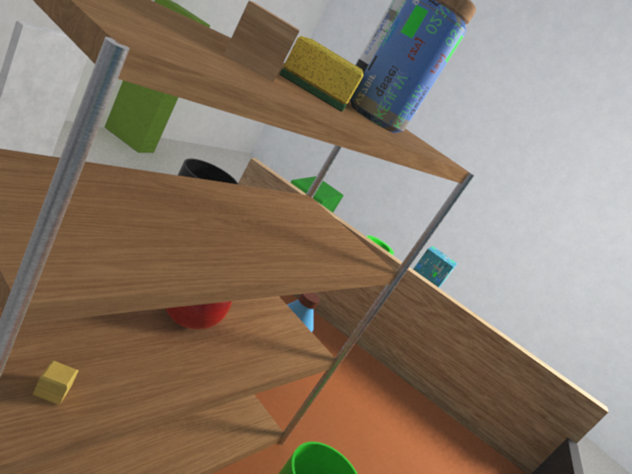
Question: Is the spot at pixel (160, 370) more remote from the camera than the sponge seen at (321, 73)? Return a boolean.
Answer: True

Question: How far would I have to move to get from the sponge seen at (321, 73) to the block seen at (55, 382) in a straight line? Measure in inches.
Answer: The distance is about 12.3 inches.

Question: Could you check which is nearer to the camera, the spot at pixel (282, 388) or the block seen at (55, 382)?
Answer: The block seen at (55, 382).

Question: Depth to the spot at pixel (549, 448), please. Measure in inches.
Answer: 37.2 inches or so.

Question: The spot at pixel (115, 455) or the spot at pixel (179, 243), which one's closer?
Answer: I'd say the spot at pixel (179, 243).

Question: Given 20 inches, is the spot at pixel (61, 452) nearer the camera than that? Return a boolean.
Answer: True

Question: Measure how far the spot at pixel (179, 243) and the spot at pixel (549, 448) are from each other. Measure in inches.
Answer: My estimate is 34.4 inches.

